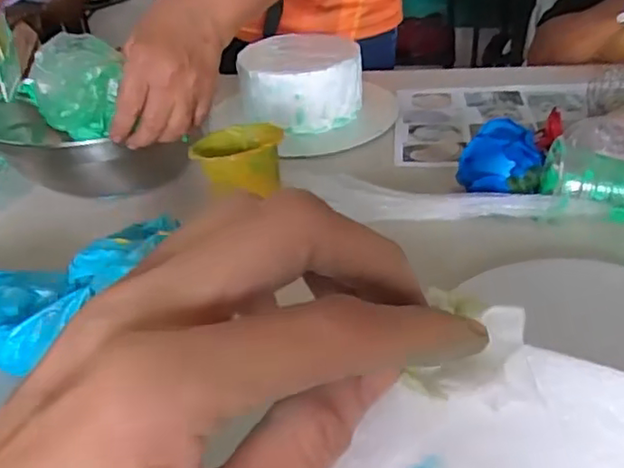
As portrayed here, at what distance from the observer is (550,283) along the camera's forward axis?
0.502 m

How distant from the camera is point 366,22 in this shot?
93.4cm

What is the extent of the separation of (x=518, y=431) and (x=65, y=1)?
124.6cm

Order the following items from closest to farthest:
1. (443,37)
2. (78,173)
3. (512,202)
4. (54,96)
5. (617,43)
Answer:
(54,96), (512,202), (78,173), (617,43), (443,37)

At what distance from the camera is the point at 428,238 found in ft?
1.943

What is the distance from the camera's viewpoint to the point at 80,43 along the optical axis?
495 mm

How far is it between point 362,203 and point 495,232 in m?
0.127

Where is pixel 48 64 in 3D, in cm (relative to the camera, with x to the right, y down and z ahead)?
(-20.3, -13.0, 47.0)

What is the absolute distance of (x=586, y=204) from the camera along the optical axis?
51.1 cm

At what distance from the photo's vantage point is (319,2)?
0.899 m

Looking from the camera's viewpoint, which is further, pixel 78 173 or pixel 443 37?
pixel 443 37

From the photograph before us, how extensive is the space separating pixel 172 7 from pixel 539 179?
14.04 inches

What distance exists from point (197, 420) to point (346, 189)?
0.492 m

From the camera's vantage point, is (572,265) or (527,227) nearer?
(572,265)

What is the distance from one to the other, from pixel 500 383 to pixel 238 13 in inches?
18.72

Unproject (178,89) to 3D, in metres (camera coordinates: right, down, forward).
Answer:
(-0.110, -0.119, 0.503)

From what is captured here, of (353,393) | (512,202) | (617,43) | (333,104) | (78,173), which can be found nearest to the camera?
(353,393)

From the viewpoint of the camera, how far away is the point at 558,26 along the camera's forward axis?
929mm

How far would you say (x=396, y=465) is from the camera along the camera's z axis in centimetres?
15.3

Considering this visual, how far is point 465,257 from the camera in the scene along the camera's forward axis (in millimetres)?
585

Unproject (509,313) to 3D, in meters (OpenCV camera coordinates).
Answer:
(0.050, 0.020, 0.154)

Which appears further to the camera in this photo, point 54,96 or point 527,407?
point 54,96

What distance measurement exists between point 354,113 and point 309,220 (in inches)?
25.45
